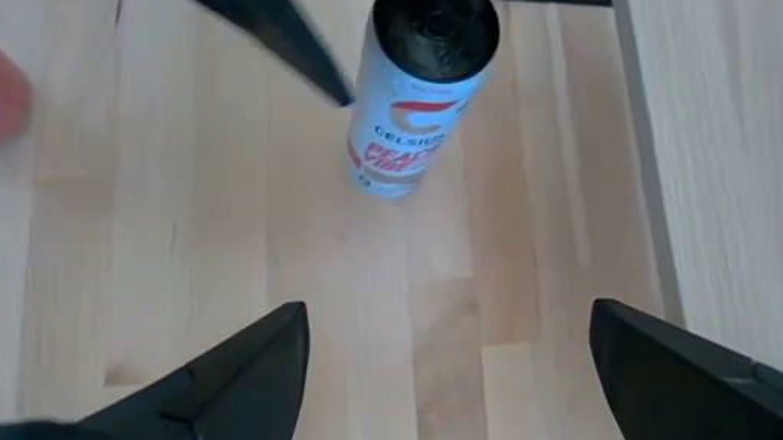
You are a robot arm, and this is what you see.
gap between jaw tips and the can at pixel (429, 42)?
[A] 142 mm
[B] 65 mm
A
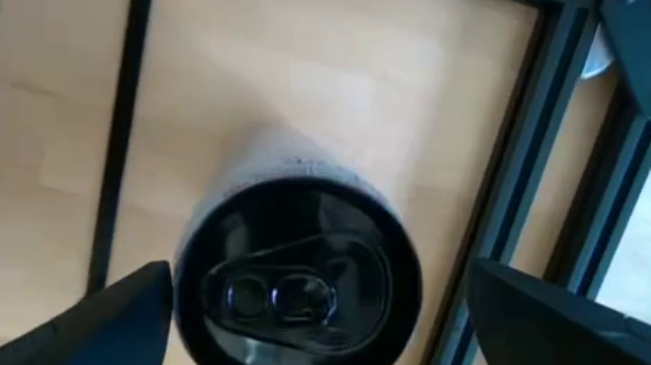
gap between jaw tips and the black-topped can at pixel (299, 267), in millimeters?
11 mm
